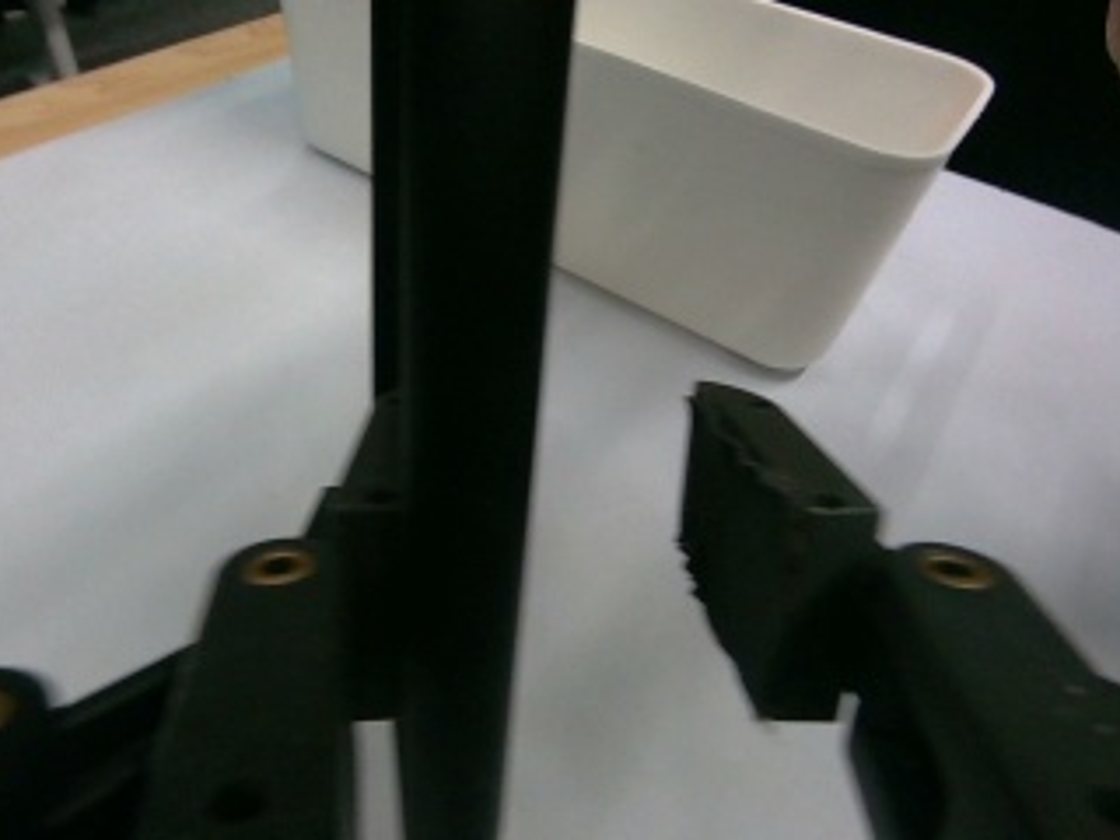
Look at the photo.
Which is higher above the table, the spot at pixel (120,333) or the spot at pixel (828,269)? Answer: The spot at pixel (828,269) is higher.
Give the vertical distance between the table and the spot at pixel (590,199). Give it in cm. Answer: Its height is 4.2cm.
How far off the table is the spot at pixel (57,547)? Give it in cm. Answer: Its height is 0.0cm.
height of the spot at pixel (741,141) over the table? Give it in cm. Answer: Its height is 8.3cm.
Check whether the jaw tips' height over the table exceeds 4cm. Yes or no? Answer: yes
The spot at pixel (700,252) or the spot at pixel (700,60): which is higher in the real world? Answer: It's the spot at pixel (700,60).
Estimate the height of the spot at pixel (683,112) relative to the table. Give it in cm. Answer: It's 8.6cm up.
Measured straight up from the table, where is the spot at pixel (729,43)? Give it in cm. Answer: Its height is 7.4cm.
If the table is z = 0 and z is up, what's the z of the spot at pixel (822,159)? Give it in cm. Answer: Its height is 8.7cm.
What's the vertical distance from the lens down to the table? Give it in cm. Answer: It's 18.9cm up.
